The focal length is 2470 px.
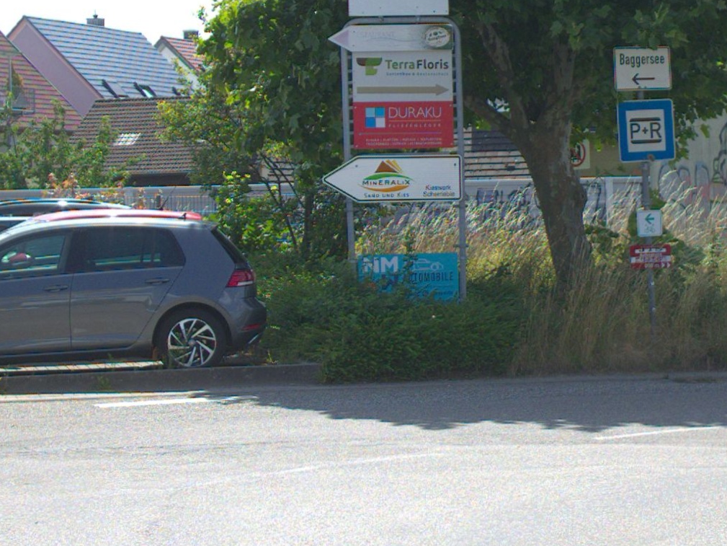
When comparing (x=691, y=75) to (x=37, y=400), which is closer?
(x=37, y=400)

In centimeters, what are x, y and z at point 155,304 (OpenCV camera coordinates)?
(-188, 28, 2239)

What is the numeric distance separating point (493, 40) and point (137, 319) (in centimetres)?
640

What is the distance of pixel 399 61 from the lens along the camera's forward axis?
78.3 feet

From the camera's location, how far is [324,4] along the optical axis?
25843 millimetres

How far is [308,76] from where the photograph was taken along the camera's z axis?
25617 mm

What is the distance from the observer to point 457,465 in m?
16.4

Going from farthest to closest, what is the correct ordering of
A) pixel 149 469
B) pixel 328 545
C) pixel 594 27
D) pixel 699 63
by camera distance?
pixel 699 63
pixel 594 27
pixel 149 469
pixel 328 545

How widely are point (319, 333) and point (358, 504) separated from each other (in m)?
9.48

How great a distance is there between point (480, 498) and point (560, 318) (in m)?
9.45

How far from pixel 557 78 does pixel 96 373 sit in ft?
20.4

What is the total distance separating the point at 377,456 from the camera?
1710 centimetres

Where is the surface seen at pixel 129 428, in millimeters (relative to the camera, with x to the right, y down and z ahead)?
(-1823, 1198, 19222)

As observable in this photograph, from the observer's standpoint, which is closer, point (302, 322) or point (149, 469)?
point (149, 469)

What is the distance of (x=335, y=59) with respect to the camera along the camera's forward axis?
2442 cm

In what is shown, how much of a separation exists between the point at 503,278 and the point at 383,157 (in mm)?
4157

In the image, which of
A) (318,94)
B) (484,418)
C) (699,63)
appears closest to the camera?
(484,418)

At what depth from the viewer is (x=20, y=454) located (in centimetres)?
1777

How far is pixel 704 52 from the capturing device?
964 inches

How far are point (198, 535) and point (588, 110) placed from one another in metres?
13.9

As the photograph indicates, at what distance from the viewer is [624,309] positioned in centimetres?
2362

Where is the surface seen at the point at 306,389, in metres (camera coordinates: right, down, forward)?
(-0.51, 1.03, 22.05)

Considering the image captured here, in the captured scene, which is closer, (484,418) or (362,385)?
(484,418)
